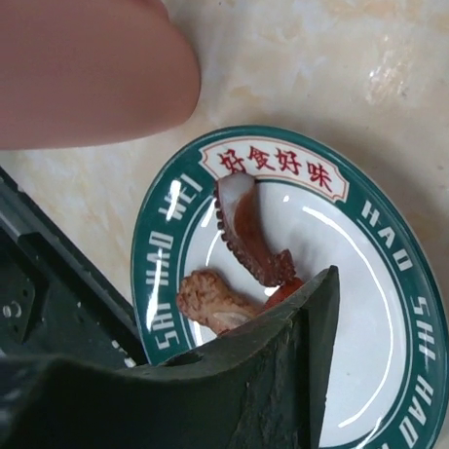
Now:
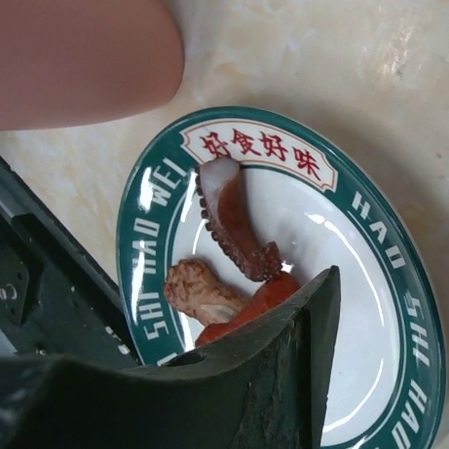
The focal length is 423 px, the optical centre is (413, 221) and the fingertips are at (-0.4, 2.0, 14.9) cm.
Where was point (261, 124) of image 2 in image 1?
[277, 141]
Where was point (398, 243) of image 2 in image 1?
[406, 246]
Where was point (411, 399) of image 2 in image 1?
[418, 394]
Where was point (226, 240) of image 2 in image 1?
[241, 249]
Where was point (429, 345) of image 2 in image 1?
[435, 340]
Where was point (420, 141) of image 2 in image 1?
[423, 155]
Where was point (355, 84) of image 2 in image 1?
[362, 104]
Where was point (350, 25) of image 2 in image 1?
[358, 53]
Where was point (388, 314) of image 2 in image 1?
[395, 314]
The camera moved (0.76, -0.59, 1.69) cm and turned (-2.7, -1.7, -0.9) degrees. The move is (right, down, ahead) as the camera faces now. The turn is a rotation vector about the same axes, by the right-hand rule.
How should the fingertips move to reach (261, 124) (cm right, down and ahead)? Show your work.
In image 1: (277, 141)
Lens distortion: small
With the camera's turn undone = (277, 141) rotated by (2.7, 1.7, 0.9) degrees = (291, 119)
Shift in x = 291 − 261 = 30 px
Pixels from centre = 291 − 413 = -122 px
Depth = (focal length × move right − pixels from centre × move ahead) / shift = (423 × 0.76 − (-122) × 1.69) / 30 = (321.48 − (-206.18)) / 30 = 527.66 / 30 = 17.6 cm
Right of the camera = (x − centre x) × depth / focal length = (261 − 413) × 17.6 / 423 = -6.3 cm
Down from the camera = (y − centre y) × depth / focal length = (124 − 221) × 17.6 / 423 = -4.0 cm
From the fingertips = (right, down, depth) − fingertips = (-6.3, -4.0, 17.6) − (-0.4, 2.0, 14.9) = (-5.9, -6.0, 2.7) cm
If I closed now, would that point be between the fingertips? no
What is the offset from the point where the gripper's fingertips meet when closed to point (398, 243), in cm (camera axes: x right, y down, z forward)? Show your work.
In image 1: (406, 246)
Lens distortion: small
With the camera's turn undone = (406, 246) rotated by (2.7, 1.7, 0.9) degrees = (418, 226)
Shift in x = 418 − 398 = 20 px
Pixels from centre = 418 − 413 = 5 px
Depth = (focal length × move right − pixels from centre × move ahead) / shift = (423 × 0.76 − 5 × 1.69) / 20 = (321.48 − 8.45) / 20 = 313.03 / 20 = 15.7 cm
Right of the camera = (x − centre x) × depth / focal length = (398 − 413) × 15.7 / 423 = -0.6 cm
Down from the camera = (y − centre y) × depth / focal length = (243 − 221) × 15.7 / 423 = 0.8 cm
From the fingertips = (right, down, depth) − fingertips = (-0.6, 0.8, 15.7) − (-0.4, 2.0, 14.9) = (-0.2, -1.2, 0.8) cm
If I closed now, would that point be between the fingertips? maybe
